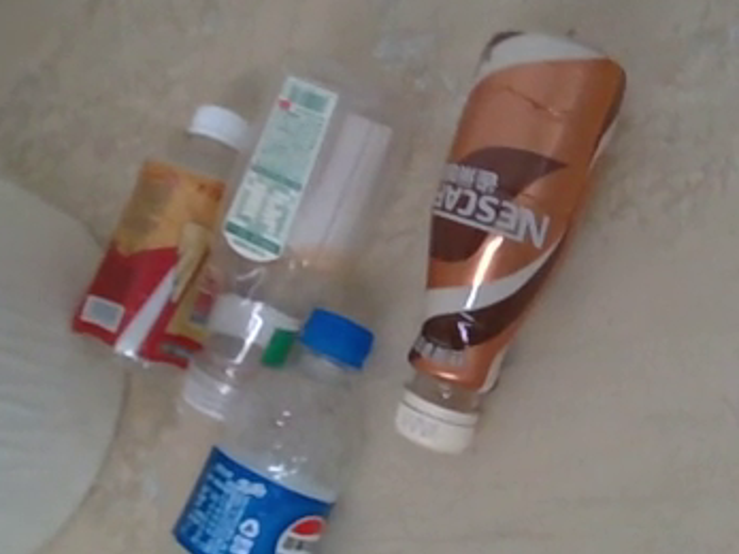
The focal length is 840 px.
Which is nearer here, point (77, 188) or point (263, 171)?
point (263, 171)

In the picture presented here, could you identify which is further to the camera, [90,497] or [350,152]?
[90,497]

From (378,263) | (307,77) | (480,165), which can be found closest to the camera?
(480,165)

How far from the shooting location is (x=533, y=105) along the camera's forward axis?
30.9cm

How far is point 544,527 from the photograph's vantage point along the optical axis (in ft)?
1.089

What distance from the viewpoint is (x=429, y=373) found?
12.95 inches

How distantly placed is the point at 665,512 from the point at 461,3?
0.812 ft

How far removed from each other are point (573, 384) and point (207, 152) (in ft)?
0.649

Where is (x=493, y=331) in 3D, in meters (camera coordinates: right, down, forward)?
(0.047, 0.021, 0.323)

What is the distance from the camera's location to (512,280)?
316mm

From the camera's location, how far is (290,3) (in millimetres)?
454

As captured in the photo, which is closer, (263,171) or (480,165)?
(480,165)

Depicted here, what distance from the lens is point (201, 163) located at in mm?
393

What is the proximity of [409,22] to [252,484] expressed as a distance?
0.235 m

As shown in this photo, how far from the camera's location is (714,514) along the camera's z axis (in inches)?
12.11

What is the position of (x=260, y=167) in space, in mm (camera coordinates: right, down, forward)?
(-46, -46, 353)

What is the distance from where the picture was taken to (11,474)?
376mm

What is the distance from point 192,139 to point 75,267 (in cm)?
9.3

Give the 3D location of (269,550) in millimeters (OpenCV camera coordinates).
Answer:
(-40, 108, 329)

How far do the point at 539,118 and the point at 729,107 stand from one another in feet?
0.293

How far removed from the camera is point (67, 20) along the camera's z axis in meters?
0.532

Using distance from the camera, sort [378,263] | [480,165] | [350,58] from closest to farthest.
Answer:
[480,165] → [378,263] → [350,58]

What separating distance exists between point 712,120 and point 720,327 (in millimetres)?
85
